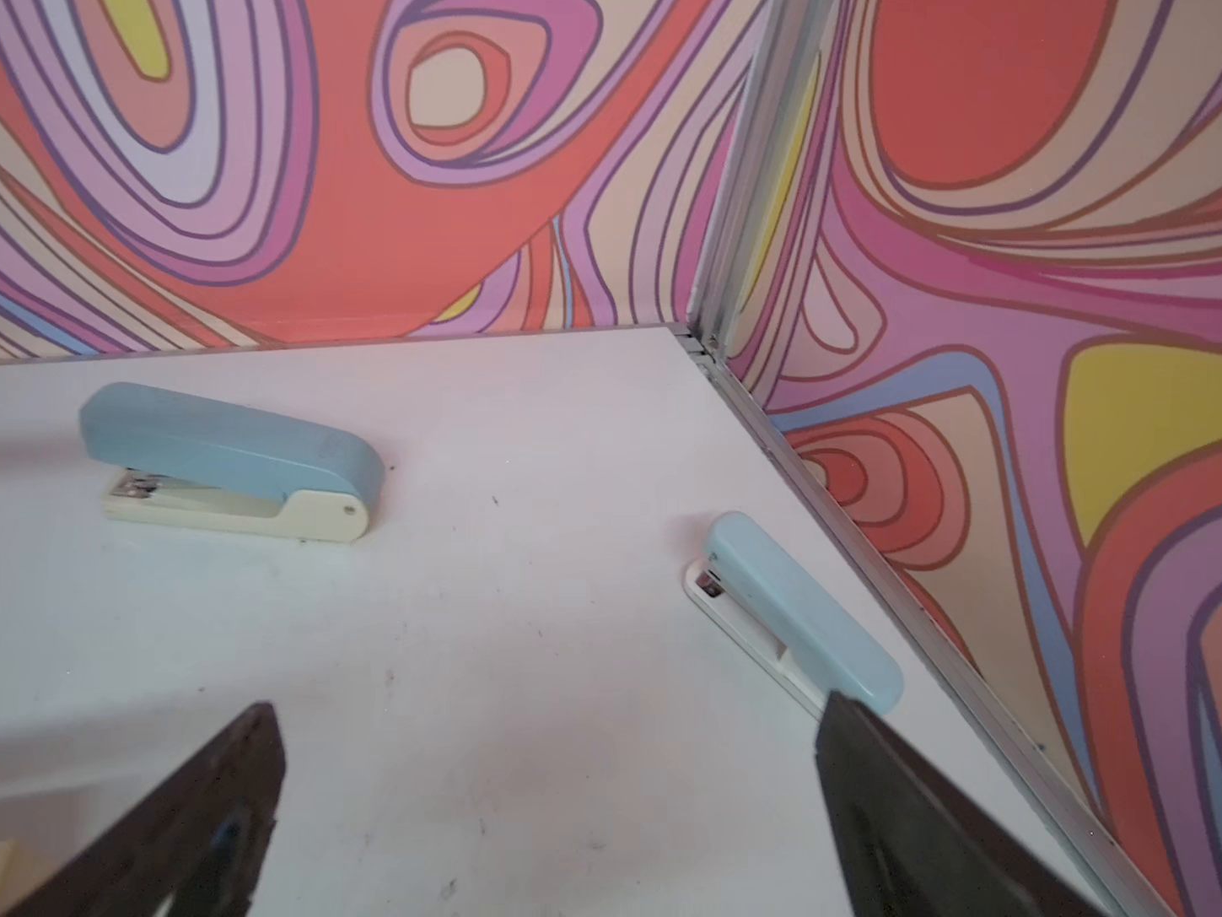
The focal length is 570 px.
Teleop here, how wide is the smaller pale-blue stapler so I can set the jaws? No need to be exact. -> 5 cm
